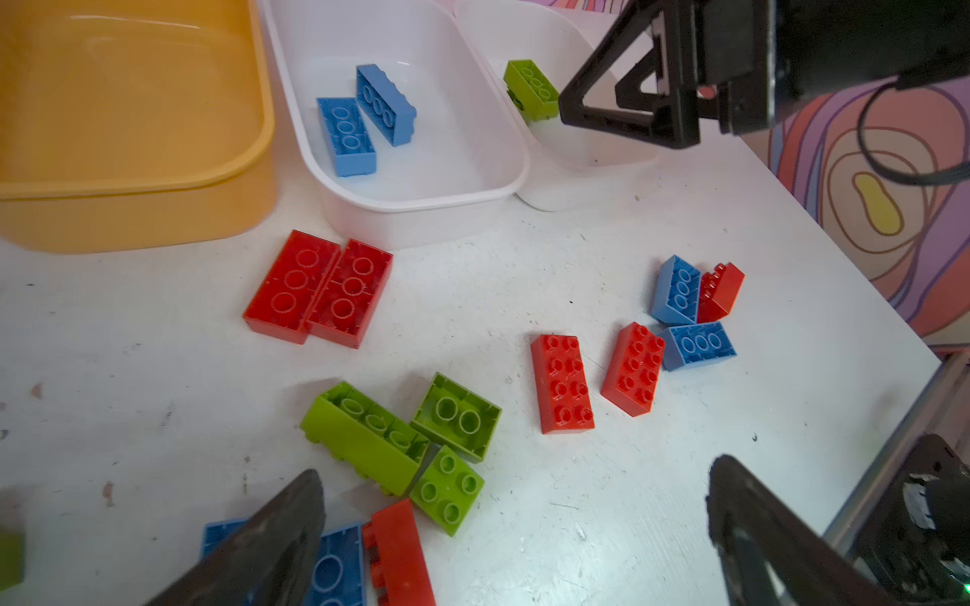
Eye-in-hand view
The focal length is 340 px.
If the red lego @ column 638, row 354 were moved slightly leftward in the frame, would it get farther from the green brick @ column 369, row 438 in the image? No.
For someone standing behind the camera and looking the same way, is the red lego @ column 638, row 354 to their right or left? Right.
